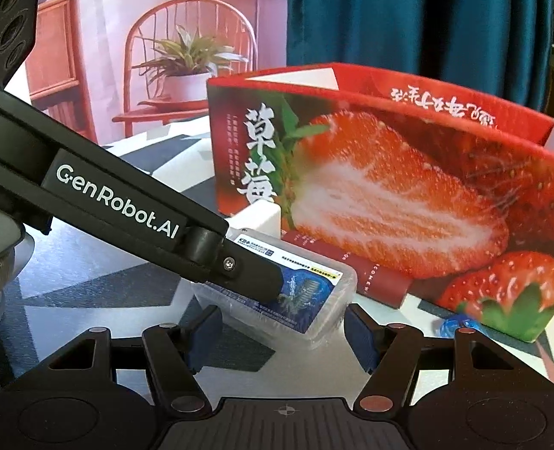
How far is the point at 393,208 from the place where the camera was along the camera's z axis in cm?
19.3

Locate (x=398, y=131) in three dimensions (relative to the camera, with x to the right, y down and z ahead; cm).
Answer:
(6.9, -5.4, 16.9)

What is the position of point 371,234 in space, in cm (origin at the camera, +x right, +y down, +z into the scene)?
(6.4, 0.6, 21.2)

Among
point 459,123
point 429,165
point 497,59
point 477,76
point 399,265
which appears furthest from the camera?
point 477,76

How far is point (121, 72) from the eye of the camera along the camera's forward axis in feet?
2.620

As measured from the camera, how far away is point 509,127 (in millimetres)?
284

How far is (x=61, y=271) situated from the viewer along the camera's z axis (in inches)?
9.26

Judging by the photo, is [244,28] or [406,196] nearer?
[406,196]

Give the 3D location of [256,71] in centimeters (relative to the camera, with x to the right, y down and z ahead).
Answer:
(-2.0, -14.9, 28.7)

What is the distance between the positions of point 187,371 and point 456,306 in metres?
0.193

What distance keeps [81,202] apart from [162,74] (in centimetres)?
95.2

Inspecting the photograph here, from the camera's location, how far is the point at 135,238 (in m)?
0.074

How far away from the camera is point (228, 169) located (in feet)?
0.892

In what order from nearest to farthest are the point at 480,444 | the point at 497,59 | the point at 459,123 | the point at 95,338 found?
1. the point at 480,444
2. the point at 95,338
3. the point at 459,123
4. the point at 497,59

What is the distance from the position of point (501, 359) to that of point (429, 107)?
0.350 meters

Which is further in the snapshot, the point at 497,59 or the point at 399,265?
the point at 497,59

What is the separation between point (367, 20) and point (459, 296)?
1.465 feet

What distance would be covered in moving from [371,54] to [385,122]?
0.380m

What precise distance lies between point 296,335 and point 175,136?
474mm

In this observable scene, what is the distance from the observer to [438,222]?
177 millimetres

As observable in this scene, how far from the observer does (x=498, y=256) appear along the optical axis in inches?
6.29

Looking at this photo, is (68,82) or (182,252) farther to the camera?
(68,82)

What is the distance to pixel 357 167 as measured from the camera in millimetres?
196
